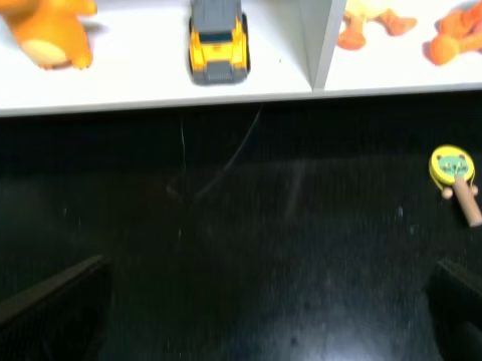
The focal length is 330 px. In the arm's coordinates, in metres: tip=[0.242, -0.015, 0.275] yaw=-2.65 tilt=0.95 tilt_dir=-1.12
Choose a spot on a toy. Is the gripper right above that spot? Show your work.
Toy: at (47, 29)
Going straight down, the gripper lands at: (246, 336)
Offset right in the picture ~ -0.202 m
Offset up in the picture ~ 0.246 m
Picture right, in the arm's axes = (cos(yaw), sin(yaw)) = (cos(-2.65), sin(-2.65)) = (-0.882, -0.472)
Picture up, in the arm's axes = (-sin(yaw), cos(yaw)) = (0.472, -0.882)
Move = offset right * picture right + offset up * picture up = -0.202 * (-0.882, -0.472) + 0.246 * (0.472, -0.882) = (0.294, -0.122) m
Goal = tip + move = (0.242, -0.015) + (0.294, -0.122) = (0.536, -0.137) m
Distance to move = sqrt(0.294**2 + (-0.122)**2) = 0.318 m
Lined up (within 0.02 m)? 0.318 >= 0.02, so no
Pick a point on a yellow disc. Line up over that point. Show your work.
Yellow disc: at (451, 160)
Going straight down, the gripper lands at: (246, 336)
Offset right in the picture ~ 0.243 m
Offset up in the picture ~ 0.207 m
Picture right, in the arm's axes = (cos(yaw), sin(yaw)) = (cos(-2.65), sin(-2.65)) = (-0.882, -0.472)
Picture up, in the arm's axes = (-sin(yaw), cos(yaw)) = (0.472, -0.882)
Move = offset right * picture right + offset up * picture up = 0.243 * (-0.882, -0.472) + 0.207 * (0.472, -0.882) = (-0.117, -0.297) m
Goal = tip + move = (0.242, -0.015) + (-0.117, -0.297) = (0.125, -0.312) m
Distance to move = sqrt((-0.117)**2 + (-0.297)**2) = 0.319 m
Lined up to begin with (within 0.02 m)? 0.319 >= 0.02, so no
